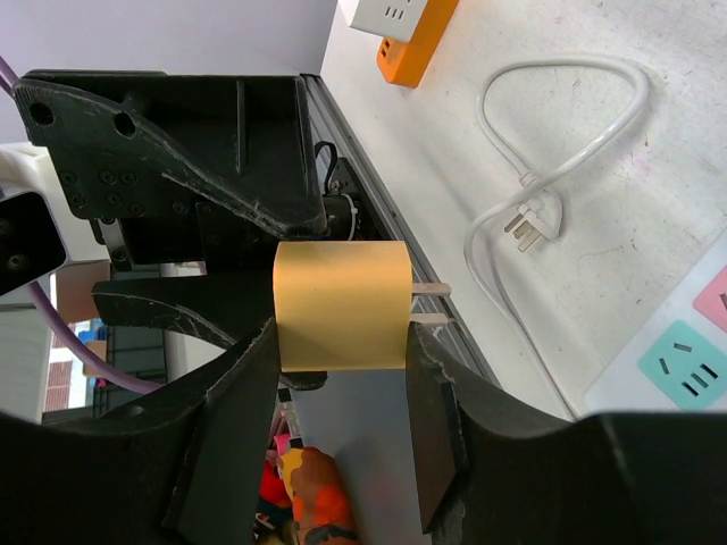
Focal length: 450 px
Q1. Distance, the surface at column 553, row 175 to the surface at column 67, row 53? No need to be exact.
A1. 67 cm

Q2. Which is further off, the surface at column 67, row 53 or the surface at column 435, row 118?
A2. the surface at column 67, row 53

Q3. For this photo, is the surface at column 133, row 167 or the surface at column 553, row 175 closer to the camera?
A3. the surface at column 133, row 167

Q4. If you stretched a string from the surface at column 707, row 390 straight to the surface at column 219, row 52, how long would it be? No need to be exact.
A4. 72 cm

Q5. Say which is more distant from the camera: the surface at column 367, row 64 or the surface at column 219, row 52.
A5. the surface at column 219, row 52

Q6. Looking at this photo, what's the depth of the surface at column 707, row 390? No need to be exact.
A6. 20 cm

